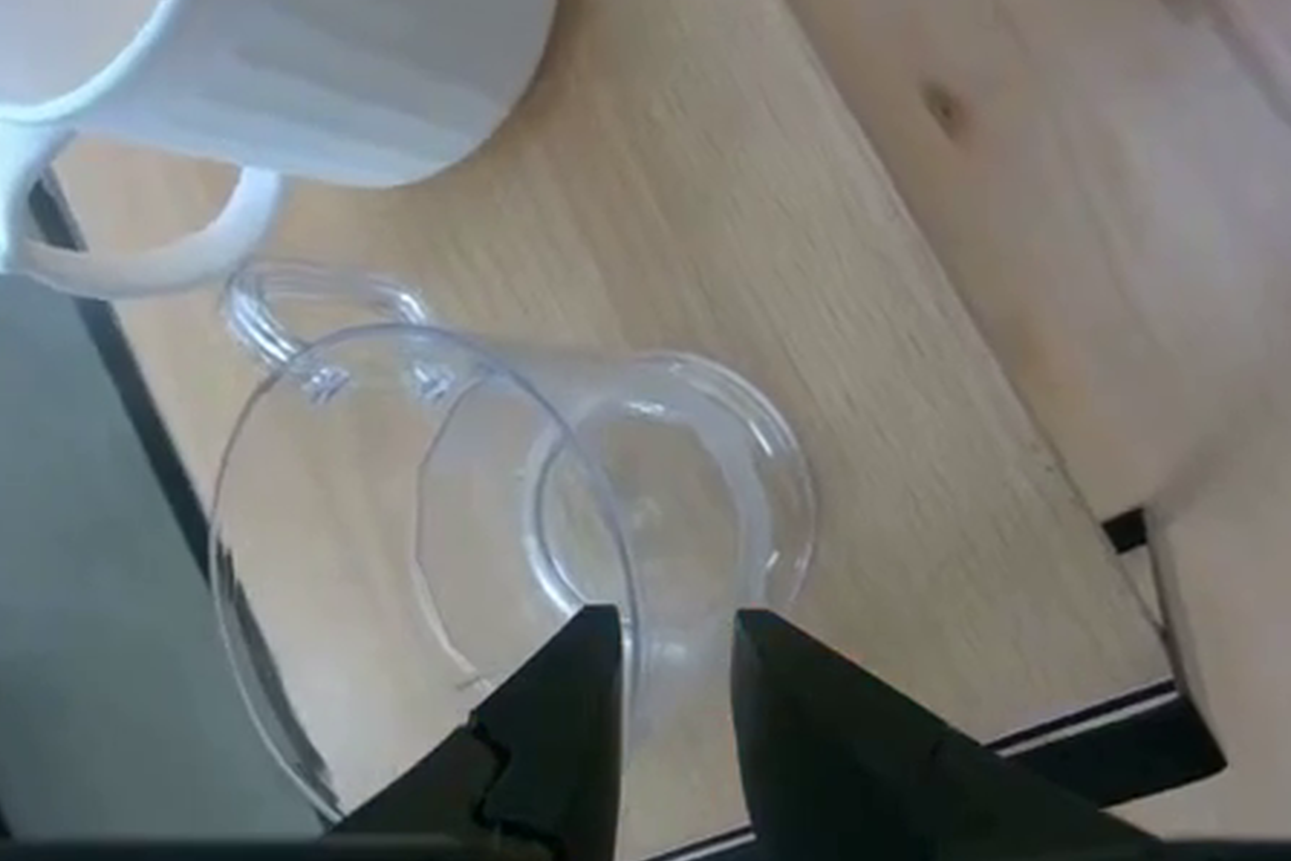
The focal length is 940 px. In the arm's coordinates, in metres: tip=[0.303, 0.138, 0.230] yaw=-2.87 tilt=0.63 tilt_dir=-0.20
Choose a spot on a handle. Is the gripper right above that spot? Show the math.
Handle: pixel (220, 255)
Where the gripper would land: (877, 555)
Gap right in the picture ~ -0.125 m
Gap up in the picture ~ 0.061 m
Picture right, in the arm's axes = (cos(yaw), sin(yaw)) = (cos(-2.87), sin(-2.87)) = (-0.963, -0.268)
Picture up, in the arm's axes = (-sin(yaw), cos(yaw)) = (0.268, -0.963)
Move = gap right * picture right + gap up * picture up = -0.125 * (-0.963, -0.268) + 0.061 * (0.268, -0.963) = (0.137, -0.025) m
New position = tip + move = (0.303, 0.138) + (0.137, -0.025) = (0.440, 0.113) m
Length of the move = sqrt(0.137**2 + (-0.025)**2) = 0.139 m
Lined up (within 0.02 m)? 0.139 >= 0.02, so no
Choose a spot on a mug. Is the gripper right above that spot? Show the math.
Mug: pixel (330, 67)
Where the gripper would land: (877, 555)
Gap right in the picture ~ -0.066 m
Gap up in the picture ~ 0.082 m
Picture right, in the arm's axes = (cos(yaw), sin(yaw)) = (cos(-2.87), sin(-2.87)) = (-0.963, -0.268)
Picture up, in the arm's axes = (-sin(yaw), cos(yaw)) = (0.268, -0.963)
Move = gap right * picture right + gap up * picture up = -0.066 * (-0.963, -0.268) + 0.082 * (0.268, -0.963) = (0.086, -0.061) m
New position = tip + move = (0.303, 0.138) + (0.086, -0.061) = (0.389, 0.077) m
Length of the move = sqrt(0.086**2 + (-0.061)**2) = 0.105 m
Lined up (within 0.02 m)? 0.105 >= 0.02, so no
